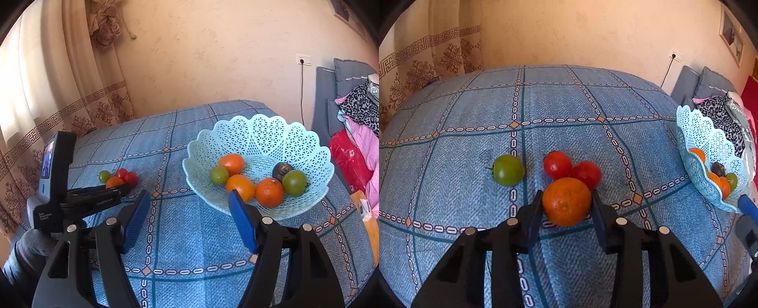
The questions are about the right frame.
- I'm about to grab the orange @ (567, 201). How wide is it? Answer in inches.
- Around 1.4in.
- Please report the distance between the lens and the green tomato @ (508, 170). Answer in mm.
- Around 116mm.
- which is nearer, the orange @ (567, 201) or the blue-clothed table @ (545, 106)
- The orange.
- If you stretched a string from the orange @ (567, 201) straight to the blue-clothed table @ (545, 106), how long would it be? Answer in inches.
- Around 6.2in.
